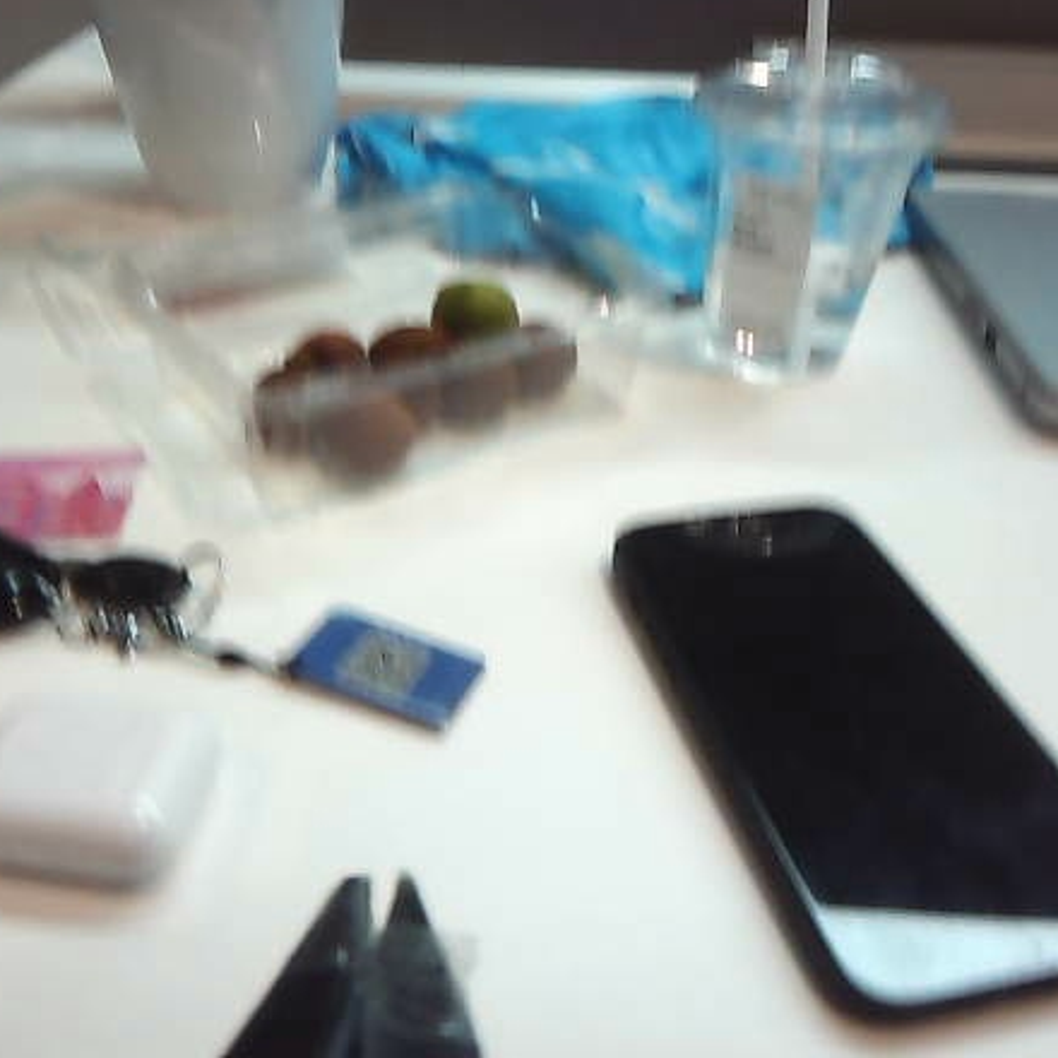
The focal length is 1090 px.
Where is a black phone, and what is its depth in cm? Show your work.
Location: (871, 746)
Edge pixels: (657, 522), (1032, 991)
Size in the image = sqrt((1032 - 657)**2 + (991 - 522)**2) = 600 px
Actual size ~ 16.1 cm
Depth = focal length * actual size / size in the image = 1090 * 16.1 / 600 = 29.2 cm
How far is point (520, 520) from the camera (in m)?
0.365
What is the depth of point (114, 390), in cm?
43.2
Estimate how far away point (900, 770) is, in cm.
26.7
